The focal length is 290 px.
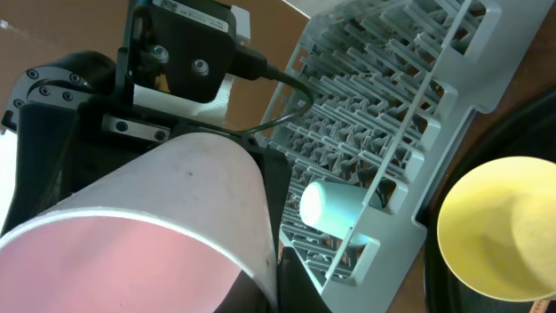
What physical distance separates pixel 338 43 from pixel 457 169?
370mm

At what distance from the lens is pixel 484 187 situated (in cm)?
28.3

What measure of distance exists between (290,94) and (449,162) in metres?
0.45

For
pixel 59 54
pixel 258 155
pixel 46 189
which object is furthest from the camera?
pixel 59 54

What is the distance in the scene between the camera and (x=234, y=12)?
139mm

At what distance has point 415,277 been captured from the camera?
34.7 cm

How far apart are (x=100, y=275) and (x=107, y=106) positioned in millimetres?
87

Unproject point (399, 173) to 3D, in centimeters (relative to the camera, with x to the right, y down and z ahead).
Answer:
(13.8, 2.0, 33.0)

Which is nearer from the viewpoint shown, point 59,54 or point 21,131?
point 21,131

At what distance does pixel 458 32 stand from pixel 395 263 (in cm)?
26.9

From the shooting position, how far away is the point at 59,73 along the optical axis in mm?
182

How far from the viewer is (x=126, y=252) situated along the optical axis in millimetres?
107

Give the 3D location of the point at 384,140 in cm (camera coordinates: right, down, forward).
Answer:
(16.7, -2.6, 45.5)

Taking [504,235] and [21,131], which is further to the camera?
[504,235]

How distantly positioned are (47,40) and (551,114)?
3.182 feet

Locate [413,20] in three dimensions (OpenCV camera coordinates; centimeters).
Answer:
(21.3, -21.3, 45.2)

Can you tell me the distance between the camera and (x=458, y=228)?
29.2cm

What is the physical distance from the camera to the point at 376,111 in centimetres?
49.8

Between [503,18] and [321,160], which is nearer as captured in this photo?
[503,18]

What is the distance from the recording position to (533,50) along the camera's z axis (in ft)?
1.07

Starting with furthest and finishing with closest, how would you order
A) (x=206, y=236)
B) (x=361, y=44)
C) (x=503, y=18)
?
(x=361, y=44) > (x=503, y=18) > (x=206, y=236)

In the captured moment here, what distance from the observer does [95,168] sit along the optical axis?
0.15 m

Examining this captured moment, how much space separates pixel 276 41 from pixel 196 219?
35.49 inches
